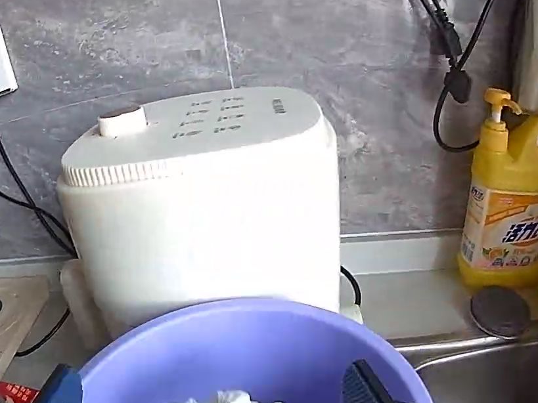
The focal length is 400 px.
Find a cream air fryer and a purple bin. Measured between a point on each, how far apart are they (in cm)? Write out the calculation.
Cream air fryer: pixel (189, 199), depth ≈ 23.0 cm
Purple bin: pixel (288, 353), depth ≈ 25.1 cm
Offset in the image plane ≈ 11.3 cm
Depth offset = 25.1 - 23.0 = 2.1 cm
Straight-line distance = sqrt(offset in the image plane^2 + depth offset^2) = sqrt(11.3^2 + 2.1^2) = 11.5 cm
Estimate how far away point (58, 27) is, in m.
0.387
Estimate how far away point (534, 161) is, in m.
0.322
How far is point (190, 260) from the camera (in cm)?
25.0
